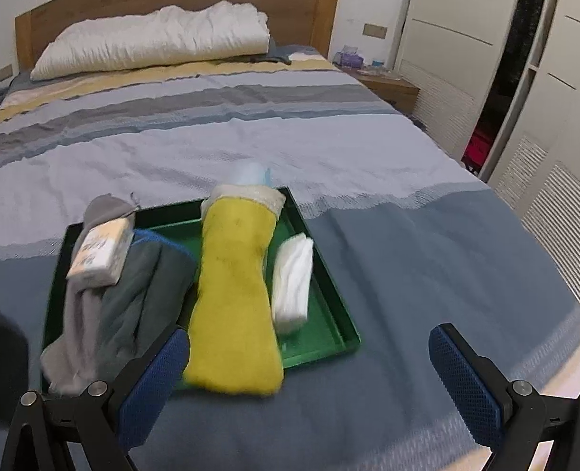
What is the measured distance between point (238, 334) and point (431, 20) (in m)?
1.651

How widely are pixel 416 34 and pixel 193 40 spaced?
1.145m

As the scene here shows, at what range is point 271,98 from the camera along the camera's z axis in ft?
2.142

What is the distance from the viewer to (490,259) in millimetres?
326

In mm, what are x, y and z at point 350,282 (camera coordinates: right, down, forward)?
(58, 45, 285)

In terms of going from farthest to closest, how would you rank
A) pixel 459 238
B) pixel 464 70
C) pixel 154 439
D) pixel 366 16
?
pixel 366 16
pixel 464 70
pixel 459 238
pixel 154 439

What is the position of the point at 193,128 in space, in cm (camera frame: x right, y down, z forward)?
(-17.8, -19.6, 50.6)

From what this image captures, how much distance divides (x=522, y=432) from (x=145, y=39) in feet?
3.887

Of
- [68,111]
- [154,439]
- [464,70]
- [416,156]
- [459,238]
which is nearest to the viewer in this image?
[154,439]

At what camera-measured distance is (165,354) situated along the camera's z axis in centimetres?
9.0

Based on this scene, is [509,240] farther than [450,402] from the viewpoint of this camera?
Yes

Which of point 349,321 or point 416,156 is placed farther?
point 416,156

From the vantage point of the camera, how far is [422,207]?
1.285 feet

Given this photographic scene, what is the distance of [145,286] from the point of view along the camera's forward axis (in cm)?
21.6

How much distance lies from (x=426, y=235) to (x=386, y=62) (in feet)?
5.022

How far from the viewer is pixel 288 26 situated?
1.191 meters

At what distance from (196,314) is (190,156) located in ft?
1.009

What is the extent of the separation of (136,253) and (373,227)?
259 mm

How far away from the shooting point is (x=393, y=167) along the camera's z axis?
0.465 m

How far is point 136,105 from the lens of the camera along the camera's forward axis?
60.3 cm

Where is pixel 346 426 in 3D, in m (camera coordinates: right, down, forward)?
(0.040, 0.140, 0.184)

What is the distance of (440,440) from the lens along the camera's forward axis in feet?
0.565

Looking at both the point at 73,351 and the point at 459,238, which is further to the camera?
the point at 459,238
